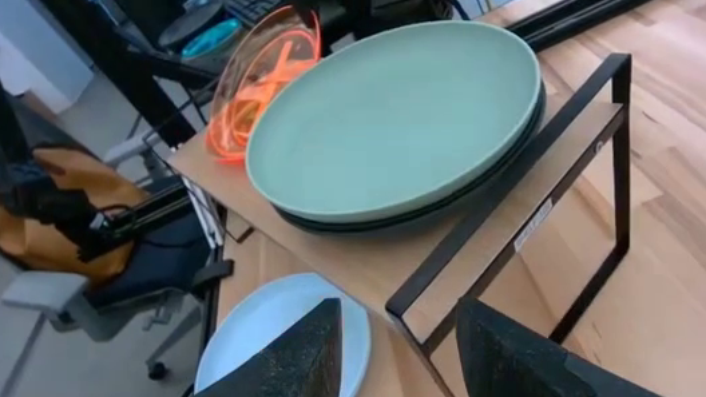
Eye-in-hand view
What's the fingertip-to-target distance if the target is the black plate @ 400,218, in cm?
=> 12.0 centimeters.
